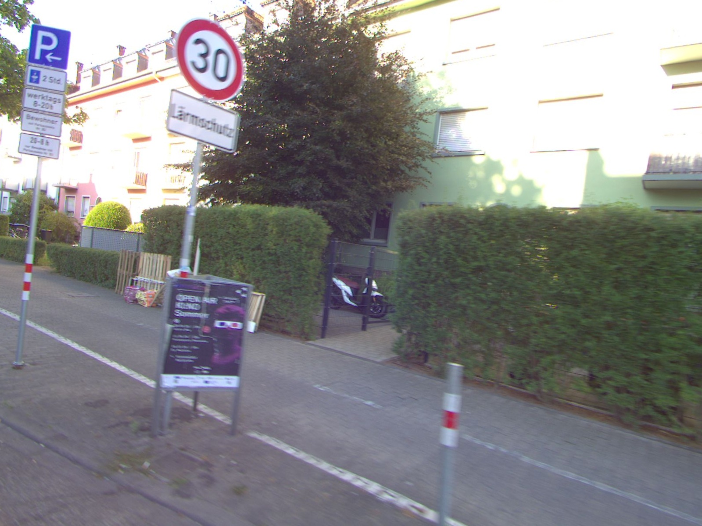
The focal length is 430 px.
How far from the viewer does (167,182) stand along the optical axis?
74.7 feet

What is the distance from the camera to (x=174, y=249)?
394 inches

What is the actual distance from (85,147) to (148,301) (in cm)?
2651

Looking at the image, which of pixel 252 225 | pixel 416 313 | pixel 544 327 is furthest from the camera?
pixel 252 225

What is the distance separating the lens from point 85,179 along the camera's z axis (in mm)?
30372

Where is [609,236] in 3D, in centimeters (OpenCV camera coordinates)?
(292, -28, 489)

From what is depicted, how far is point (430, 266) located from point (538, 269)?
4.76 ft

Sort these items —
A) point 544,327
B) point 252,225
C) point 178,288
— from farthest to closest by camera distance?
point 178,288 → point 252,225 → point 544,327

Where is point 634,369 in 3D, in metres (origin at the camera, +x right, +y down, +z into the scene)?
(3.17, 1.15, 4.79)

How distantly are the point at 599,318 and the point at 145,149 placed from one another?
26.8 meters

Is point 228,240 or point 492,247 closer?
point 492,247

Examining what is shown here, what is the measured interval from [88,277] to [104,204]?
1286cm

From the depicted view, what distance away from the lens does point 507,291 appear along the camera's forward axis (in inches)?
222

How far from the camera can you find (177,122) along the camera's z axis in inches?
129

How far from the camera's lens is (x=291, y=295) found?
26.5ft

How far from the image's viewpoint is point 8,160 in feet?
125

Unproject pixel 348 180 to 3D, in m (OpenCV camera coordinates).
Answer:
(-0.06, -2.16, 11.85)

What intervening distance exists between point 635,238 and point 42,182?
133ft

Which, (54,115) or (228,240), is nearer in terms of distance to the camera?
(54,115)

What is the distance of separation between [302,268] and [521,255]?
3751 millimetres

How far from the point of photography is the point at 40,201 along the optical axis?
29.8 meters

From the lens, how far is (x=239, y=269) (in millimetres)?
8671

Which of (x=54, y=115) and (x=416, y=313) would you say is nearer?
(x=54, y=115)
